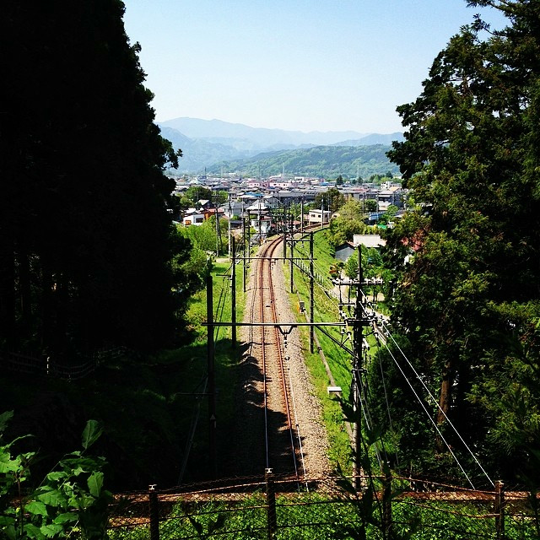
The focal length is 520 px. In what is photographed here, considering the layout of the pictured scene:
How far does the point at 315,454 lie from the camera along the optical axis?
15664 millimetres

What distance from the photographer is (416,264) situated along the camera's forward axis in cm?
1417

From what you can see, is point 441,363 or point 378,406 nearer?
point 441,363

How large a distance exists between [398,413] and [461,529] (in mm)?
9092

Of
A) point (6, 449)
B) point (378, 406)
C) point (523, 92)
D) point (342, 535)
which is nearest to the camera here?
point (342, 535)

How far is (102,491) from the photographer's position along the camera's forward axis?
2.33m

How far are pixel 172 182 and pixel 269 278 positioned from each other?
1927cm

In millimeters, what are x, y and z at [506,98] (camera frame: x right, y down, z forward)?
(5071, -3679, 11242)

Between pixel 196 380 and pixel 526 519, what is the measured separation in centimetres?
1519

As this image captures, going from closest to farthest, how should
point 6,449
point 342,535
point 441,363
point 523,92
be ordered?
point 342,535 → point 6,449 → point 523,92 → point 441,363

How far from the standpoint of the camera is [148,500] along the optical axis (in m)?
6.09

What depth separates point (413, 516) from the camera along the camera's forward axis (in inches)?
90.9

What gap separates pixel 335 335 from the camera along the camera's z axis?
31.1 meters

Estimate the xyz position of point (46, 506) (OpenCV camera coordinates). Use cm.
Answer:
(-102, 108, 239)

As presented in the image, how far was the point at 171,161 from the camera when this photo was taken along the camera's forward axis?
72.3 ft

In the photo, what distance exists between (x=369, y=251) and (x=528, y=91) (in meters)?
37.8

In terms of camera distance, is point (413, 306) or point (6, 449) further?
point (413, 306)

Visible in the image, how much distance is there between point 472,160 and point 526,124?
1.47m

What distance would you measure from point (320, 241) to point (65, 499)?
6882 cm

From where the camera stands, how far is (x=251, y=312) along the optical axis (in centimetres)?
3039

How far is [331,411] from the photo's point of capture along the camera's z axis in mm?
18844

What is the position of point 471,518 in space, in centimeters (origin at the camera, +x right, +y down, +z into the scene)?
(268, 331, 698)

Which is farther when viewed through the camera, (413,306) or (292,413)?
(292,413)
